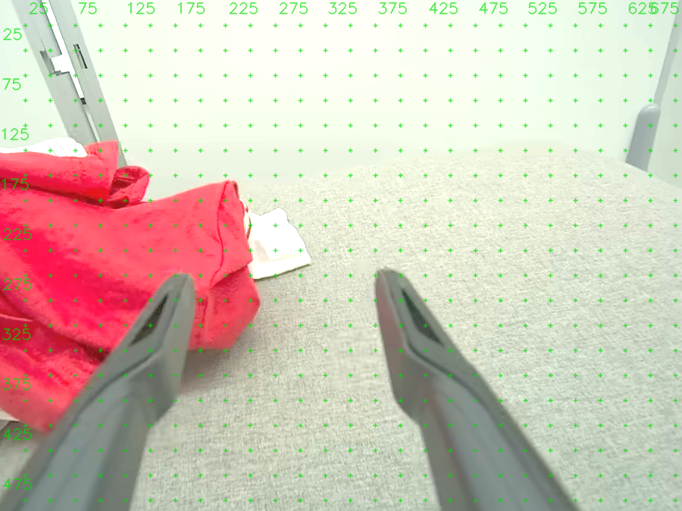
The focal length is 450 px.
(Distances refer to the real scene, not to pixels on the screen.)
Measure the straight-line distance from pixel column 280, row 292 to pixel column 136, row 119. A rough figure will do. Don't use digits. twenty-one inches
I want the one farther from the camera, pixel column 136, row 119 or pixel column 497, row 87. pixel column 497, row 87
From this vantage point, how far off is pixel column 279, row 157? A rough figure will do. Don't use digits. thirty inches
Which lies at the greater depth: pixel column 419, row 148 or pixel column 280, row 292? pixel column 419, row 148
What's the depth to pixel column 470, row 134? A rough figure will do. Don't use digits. thirty-three inches
